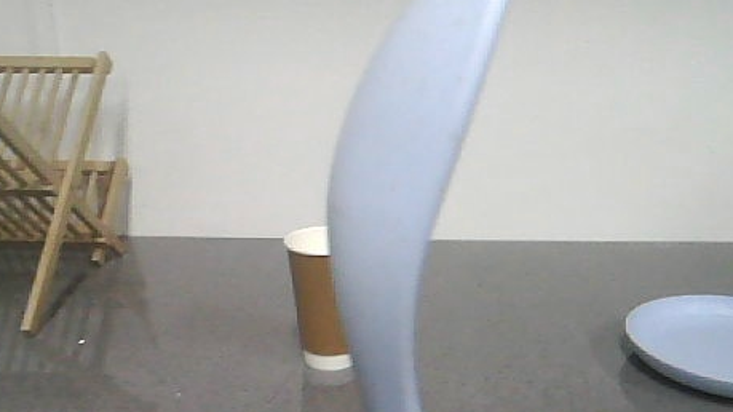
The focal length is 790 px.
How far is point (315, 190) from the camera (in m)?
1.194
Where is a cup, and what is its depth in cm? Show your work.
Position in the image: (315, 294)
Opposite edges: (303, 228), (329, 369)
Size in the image = √((329 - 303)² + (369 - 228)²) = 143 px
Actual size ≈ 14.7 cm
Distance from the camera = focal length · actual size / size in the image = 790 · 14.7 / 143 = 81.2 cm
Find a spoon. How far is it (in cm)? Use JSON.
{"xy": [392, 294], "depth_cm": 9.6}
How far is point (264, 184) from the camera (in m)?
1.195
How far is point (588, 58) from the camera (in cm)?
111.5
